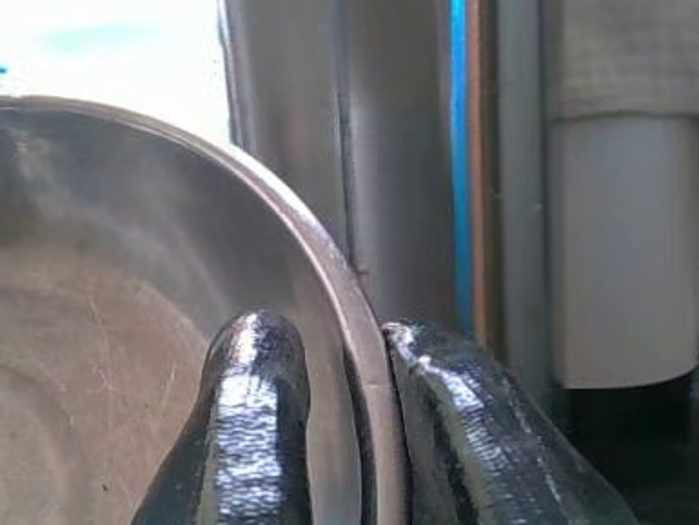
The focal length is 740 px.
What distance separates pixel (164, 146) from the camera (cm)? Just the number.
13.6
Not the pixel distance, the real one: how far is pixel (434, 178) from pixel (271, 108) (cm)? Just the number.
6.0
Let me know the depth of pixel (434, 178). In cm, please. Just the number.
23.1
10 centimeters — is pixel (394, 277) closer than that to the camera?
no
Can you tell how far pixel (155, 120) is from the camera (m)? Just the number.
0.136
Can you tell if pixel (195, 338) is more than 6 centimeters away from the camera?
yes
